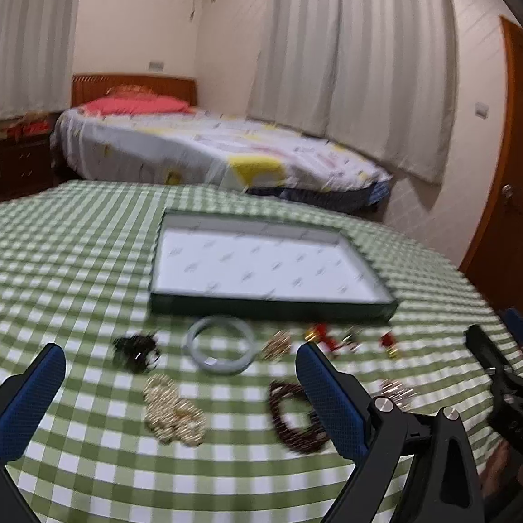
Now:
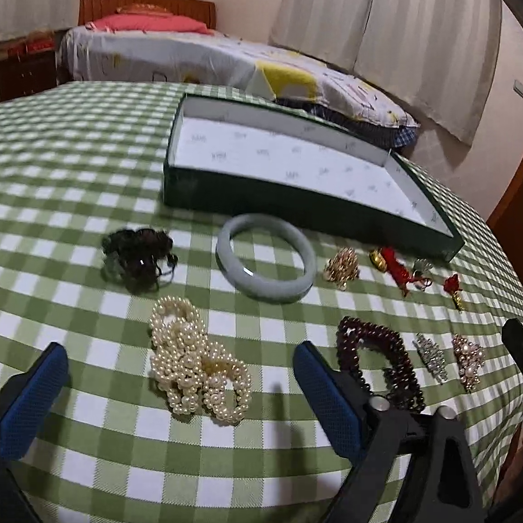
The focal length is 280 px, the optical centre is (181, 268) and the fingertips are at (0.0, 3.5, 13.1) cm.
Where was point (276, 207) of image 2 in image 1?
[230, 309]
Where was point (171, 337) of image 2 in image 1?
[156, 398]
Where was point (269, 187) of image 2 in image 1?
[220, 299]
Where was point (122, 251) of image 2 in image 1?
[126, 348]
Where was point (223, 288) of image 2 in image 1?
[189, 368]
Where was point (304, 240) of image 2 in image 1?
[249, 331]
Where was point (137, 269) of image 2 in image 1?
[136, 359]
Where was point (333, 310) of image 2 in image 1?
[265, 377]
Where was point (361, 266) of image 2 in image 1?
[295, 342]
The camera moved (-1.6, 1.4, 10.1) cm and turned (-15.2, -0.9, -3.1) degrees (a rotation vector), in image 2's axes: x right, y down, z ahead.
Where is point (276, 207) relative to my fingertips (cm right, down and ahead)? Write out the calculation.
Same point in image 1: (230, 309)
Lens distortion: too large to triangulate
Estimated depth ≈ 19.0 cm
Right of the camera ≈ 6.8 cm
Down from the camera ≈ -4.4 cm
From the fingertips = (right, down, depth) - fingertips = (6.8, -4.4, 19.0) - (0.0, 3.5, 13.1) = (6.8, -7.9, 5.9) cm
Would the fingertips close on that exact spot? no
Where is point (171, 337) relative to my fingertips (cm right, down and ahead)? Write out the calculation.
Same point in image 1: (156, 398)
Lens distortion: too large to triangulate
Estimated depth ≈ 12.9 cm
Right of the camera = (x - centre x) * depth / focal length = (171 - 181) * 12.9 / 280 = -0.5 cm
Down from the camera = (y - centre y) * depth / focal length = (337 - 268) * 12.9 / 280 = 3.2 cm
From the fingertips = (right, down, depth) - fingertips = (-0.5, 3.2, 12.9) - (0.0, 3.5, 13.1) = (-0.5, -0.3, -0.2) cm
Would the fingertips close on that exact spot? yes
